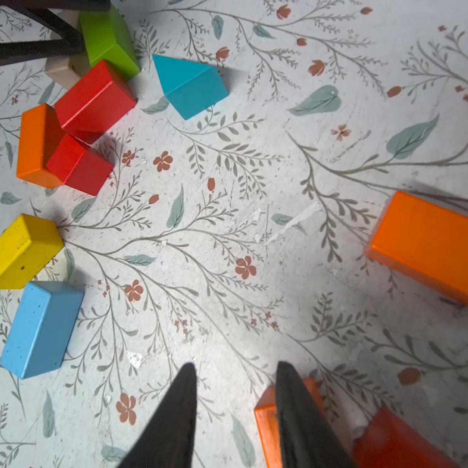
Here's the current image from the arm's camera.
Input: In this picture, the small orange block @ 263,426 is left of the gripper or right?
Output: Right.
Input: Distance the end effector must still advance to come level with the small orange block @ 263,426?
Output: 10 mm.
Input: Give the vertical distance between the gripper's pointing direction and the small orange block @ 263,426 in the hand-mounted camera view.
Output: Down: 46 mm.
